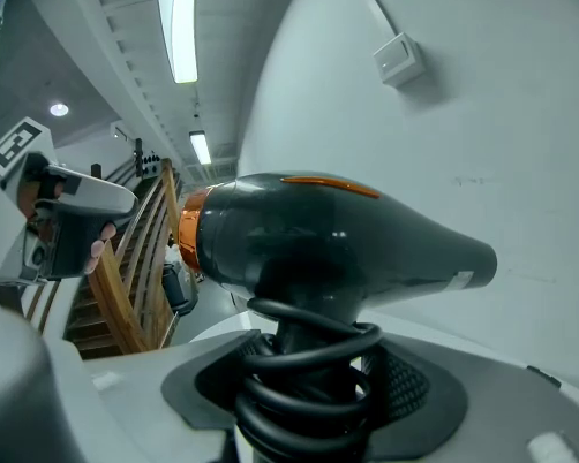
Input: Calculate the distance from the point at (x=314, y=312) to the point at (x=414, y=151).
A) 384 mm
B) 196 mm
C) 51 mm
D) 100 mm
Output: A
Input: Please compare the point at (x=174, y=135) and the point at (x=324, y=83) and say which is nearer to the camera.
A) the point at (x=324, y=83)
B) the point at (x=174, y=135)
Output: A
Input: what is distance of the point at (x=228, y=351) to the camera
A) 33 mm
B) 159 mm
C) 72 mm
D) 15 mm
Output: C
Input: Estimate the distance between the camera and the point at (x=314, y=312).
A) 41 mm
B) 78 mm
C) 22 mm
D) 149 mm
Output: B
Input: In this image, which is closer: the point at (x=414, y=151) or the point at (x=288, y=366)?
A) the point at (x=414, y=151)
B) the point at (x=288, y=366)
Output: B
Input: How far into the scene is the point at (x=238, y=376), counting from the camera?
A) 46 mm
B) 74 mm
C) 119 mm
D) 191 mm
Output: B
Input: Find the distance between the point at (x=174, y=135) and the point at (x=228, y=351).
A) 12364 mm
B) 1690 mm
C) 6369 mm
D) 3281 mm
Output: D
